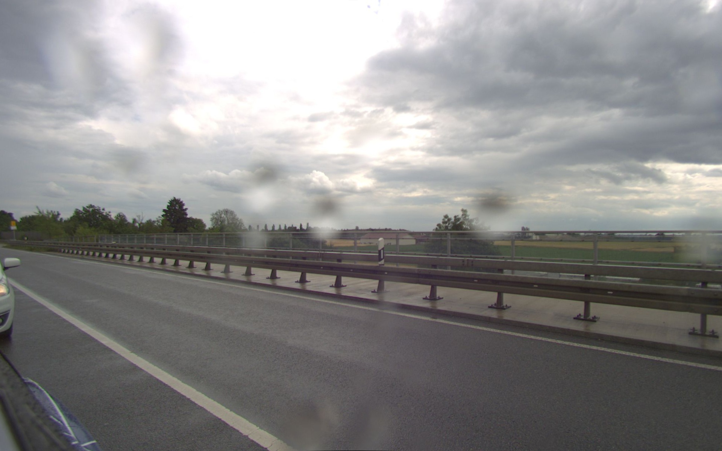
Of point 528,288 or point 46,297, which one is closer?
point 528,288

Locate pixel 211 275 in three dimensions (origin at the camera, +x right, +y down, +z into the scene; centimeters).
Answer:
(-465, 161, 1210)

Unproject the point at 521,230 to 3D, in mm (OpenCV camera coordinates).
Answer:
(4152, 158, 9363)

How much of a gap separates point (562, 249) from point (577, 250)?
0.34 meters

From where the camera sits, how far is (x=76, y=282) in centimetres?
1115

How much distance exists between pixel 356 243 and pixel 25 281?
34.9 feet

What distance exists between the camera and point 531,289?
5986 mm

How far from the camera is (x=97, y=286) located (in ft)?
34.4

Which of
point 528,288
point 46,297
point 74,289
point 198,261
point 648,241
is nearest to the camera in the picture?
point 528,288

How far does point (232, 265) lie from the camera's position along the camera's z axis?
38.7 ft

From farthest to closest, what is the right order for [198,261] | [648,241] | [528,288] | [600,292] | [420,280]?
1. [198,261]
2. [648,241]
3. [420,280]
4. [528,288]
5. [600,292]

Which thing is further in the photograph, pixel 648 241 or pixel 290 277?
pixel 290 277

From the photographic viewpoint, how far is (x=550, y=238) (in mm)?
8969

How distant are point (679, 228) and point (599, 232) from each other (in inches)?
53.5

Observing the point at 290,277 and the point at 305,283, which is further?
the point at 290,277

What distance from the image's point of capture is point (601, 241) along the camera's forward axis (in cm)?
826

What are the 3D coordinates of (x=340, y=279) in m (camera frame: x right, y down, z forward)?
(-0.35, 1.32, 9.15)

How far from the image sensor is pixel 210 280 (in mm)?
11326

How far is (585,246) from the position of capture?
847 cm

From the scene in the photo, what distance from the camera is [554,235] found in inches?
344

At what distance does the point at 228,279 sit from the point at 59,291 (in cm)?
410

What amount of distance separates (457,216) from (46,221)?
72526 millimetres

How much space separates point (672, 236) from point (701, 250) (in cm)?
52
